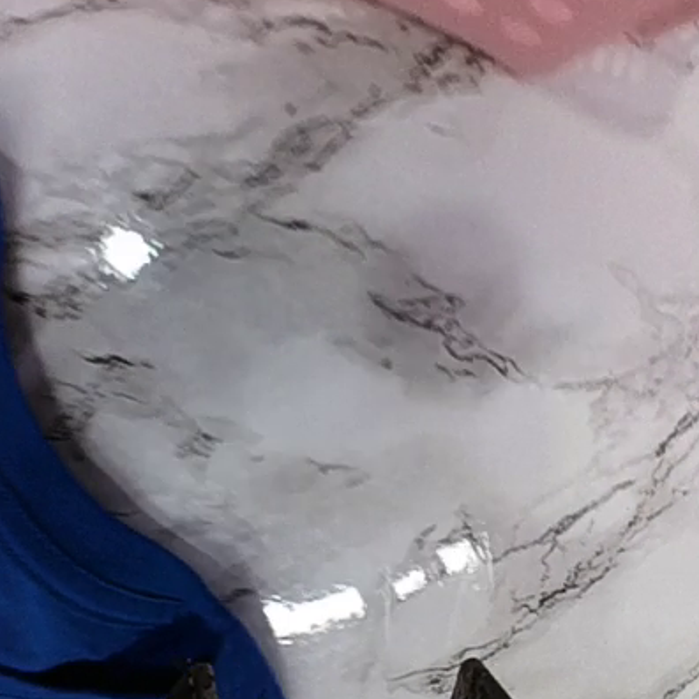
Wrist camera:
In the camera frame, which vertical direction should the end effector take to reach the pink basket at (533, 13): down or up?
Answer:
up
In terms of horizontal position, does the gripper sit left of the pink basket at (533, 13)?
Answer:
yes
